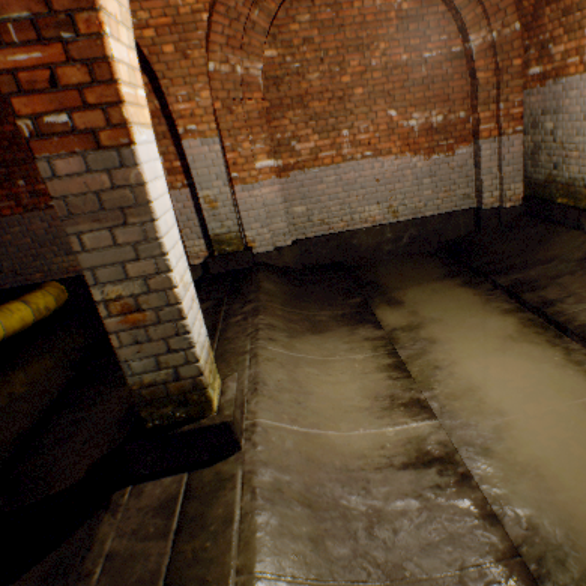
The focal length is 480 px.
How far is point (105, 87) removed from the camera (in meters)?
2.44

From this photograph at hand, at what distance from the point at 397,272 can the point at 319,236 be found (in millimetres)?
1444

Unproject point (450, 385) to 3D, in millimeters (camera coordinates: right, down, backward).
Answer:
(1391, 818, -4005)

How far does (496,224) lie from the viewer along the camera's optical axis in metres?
7.63

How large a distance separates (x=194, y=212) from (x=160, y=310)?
4.76 metres

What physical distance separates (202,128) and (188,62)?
0.77m

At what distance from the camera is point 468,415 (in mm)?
3553

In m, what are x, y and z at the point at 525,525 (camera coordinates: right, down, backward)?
(1.32, 1.33, -2.49)

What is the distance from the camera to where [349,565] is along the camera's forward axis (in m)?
2.26

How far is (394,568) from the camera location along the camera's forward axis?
2.25m

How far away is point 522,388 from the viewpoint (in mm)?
3719

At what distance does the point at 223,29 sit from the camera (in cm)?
662

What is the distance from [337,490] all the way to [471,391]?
1.68m

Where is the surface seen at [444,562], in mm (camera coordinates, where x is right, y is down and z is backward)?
(765, 1362, -2250)

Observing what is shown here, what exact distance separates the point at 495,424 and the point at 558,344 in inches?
56.2

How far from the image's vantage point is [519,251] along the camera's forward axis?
645 centimetres

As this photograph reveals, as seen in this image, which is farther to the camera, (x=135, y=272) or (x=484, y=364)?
(x=484, y=364)

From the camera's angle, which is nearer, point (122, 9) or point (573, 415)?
point (122, 9)

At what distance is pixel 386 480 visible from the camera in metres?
2.87

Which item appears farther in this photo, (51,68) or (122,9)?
(122,9)

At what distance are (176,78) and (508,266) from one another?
491 centimetres

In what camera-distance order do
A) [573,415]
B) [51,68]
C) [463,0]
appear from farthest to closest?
[463,0] → [573,415] → [51,68]

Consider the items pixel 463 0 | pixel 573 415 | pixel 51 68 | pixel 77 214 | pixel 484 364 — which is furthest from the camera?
pixel 463 0
